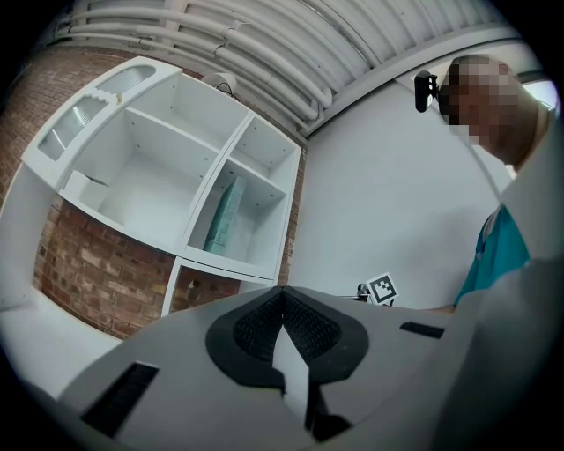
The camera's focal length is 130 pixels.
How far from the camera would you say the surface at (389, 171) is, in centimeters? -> approx. 53.5 cm
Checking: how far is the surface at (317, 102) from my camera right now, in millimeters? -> approx. 1011 mm
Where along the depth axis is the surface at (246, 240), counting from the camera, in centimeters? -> approx. 62.7 cm
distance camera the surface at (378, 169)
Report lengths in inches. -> approx. 23.2 in
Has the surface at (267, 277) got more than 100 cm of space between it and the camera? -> no
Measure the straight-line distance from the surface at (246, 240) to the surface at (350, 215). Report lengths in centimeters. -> approx. 53.9 cm
